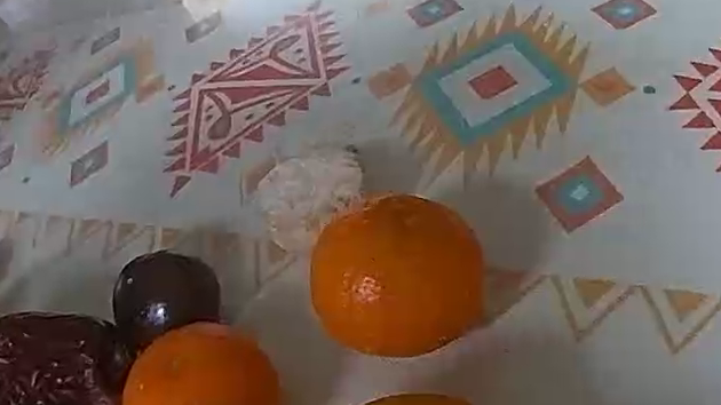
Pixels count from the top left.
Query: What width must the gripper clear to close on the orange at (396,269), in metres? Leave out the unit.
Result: 0.035
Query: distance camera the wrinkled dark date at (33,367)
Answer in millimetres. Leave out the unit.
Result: 148
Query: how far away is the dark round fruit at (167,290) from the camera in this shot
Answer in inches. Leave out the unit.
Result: 6.4
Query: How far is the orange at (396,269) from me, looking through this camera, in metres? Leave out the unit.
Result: 0.136
